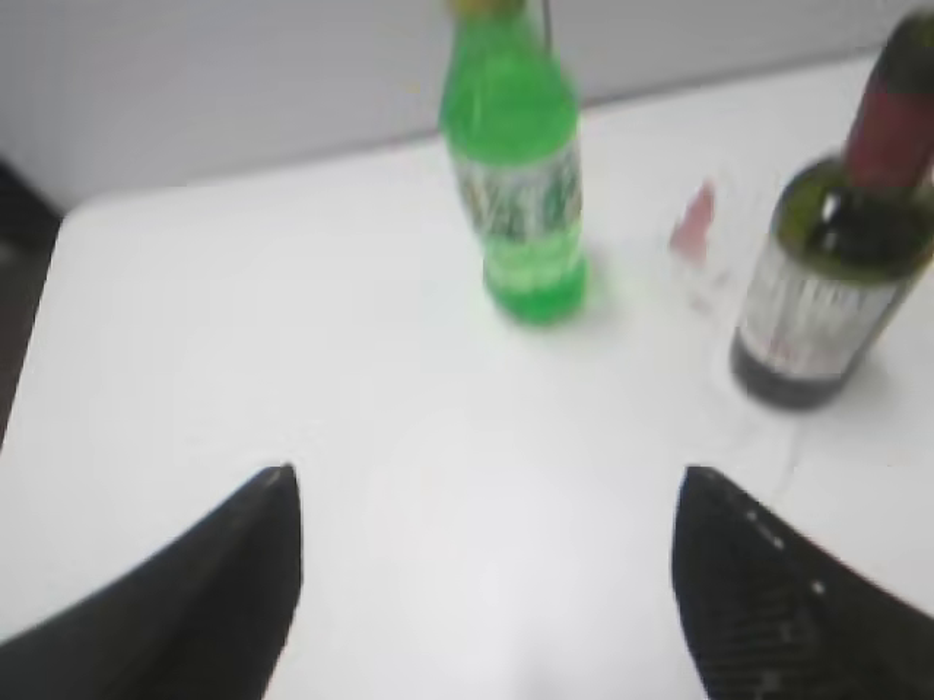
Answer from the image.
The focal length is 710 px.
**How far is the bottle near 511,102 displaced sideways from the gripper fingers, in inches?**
right by 0.5 inches

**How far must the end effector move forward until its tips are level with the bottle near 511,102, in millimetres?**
223 millimetres

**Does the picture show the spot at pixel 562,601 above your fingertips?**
no

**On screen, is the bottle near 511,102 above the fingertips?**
yes

